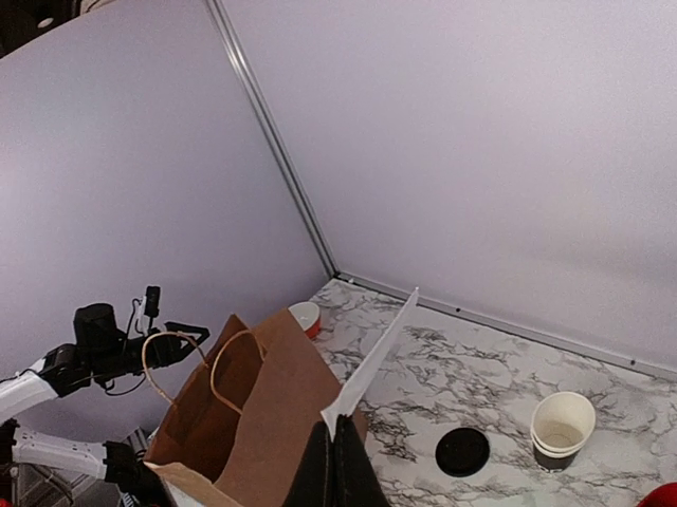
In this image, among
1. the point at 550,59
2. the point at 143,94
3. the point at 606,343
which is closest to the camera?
the point at 550,59

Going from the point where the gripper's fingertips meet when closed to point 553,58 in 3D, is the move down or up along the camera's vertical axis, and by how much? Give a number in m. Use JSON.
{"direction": "up", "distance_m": 0.298}

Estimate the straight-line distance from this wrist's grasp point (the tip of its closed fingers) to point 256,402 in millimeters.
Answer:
315

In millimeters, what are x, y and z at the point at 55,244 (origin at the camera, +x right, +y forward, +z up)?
(-594, 637, 13)

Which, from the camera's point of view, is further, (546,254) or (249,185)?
(249,185)

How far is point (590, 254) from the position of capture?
0.48 metres

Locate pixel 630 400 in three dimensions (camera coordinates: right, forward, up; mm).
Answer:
(503, 428, -251)

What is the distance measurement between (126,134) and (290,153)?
1.403 feet

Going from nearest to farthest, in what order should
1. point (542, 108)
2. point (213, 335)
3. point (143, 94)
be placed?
point (542, 108) < point (143, 94) < point (213, 335)

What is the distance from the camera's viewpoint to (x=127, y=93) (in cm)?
68.4

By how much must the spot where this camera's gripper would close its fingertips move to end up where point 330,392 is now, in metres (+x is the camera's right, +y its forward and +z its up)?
(0.000, 0.408, -0.154)

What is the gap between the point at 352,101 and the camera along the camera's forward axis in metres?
0.68

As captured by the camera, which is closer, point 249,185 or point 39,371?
point 39,371

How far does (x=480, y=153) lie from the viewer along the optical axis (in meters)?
0.54

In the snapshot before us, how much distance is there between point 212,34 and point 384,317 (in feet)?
2.73

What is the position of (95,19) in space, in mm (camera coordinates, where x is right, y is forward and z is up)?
(-528, 590, 521)

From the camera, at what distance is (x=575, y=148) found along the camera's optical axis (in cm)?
41.2

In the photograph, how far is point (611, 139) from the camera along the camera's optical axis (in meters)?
0.36

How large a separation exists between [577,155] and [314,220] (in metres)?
0.74

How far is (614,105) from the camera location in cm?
33.6

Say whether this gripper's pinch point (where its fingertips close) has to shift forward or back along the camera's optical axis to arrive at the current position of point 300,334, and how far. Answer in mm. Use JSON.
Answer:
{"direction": "forward", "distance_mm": 400}

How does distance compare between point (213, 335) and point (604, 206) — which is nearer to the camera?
point (604, 206)

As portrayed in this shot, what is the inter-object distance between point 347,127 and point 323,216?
1.066 feet

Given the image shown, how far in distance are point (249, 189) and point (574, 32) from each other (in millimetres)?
801

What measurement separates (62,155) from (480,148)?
0.82 meters

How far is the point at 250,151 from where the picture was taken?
0.91 m

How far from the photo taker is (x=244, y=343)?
493 mm
